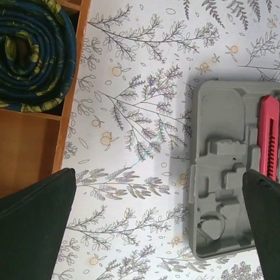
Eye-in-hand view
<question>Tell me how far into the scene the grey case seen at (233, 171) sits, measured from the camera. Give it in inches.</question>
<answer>It's about 12.2 in away.</answer>
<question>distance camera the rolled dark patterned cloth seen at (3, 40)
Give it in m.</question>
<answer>The depth is 0.213 m.</answer>
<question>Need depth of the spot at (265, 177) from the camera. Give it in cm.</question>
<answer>Looks like 12.1 cm.</answer>
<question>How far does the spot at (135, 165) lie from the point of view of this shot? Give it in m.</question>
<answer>That's 0.295 m.</answer>
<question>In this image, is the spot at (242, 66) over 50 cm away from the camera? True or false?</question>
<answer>False.</answer>
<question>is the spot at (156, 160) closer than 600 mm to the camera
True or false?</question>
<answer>True.</answer>
